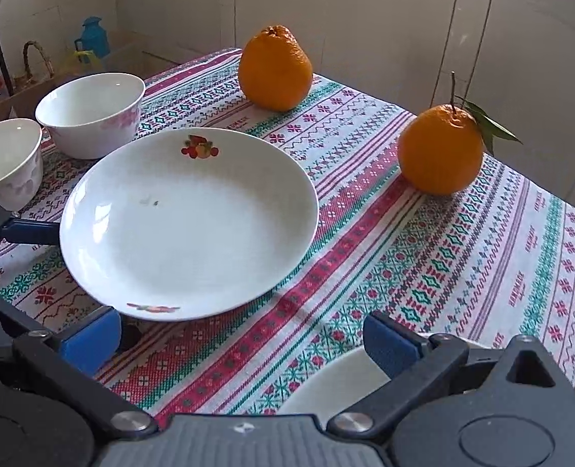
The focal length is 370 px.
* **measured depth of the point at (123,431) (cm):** 5
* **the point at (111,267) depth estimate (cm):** 24
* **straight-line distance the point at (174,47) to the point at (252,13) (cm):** 52
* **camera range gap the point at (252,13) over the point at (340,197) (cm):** 81
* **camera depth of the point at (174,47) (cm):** 147
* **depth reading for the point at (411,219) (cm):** 31
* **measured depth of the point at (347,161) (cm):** 35
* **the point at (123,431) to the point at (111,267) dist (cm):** 21
